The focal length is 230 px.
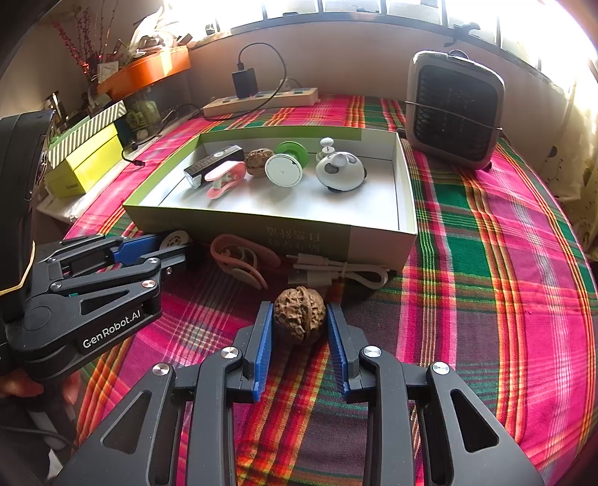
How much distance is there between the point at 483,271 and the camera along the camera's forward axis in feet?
0.42

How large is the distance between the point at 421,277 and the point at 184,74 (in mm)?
702

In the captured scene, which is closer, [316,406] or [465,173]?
[316,406]

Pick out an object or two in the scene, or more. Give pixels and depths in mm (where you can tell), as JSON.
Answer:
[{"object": "brown walnut", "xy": [299, 318], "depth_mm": 104}, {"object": "coiled white cable", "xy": [336, 272]}, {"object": "pink ear-hook headset", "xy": [239, 261], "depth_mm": 136}]

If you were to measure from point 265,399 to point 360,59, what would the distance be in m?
0.58

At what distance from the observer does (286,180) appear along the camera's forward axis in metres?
0.20

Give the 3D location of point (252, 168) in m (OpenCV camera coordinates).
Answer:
(-0.042, -0.077, 0.203)

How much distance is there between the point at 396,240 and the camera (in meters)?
0.12

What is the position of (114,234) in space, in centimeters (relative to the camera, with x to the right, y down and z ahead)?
(-21.0, -1.7, 20.1)

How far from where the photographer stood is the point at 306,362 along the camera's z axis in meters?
0.11

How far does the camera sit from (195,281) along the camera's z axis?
0.493 ft

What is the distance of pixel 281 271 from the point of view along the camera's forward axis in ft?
0.48

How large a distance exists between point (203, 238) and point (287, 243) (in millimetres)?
67

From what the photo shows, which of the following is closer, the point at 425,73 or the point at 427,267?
the point at 427,267

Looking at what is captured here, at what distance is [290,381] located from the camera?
104mm

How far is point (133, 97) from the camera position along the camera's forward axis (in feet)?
1.21

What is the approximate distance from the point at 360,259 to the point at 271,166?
0.11 m

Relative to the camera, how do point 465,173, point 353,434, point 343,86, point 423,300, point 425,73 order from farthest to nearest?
point 343,86 > point 465,173 > point 425,73 > point 423,300 > point 353,434
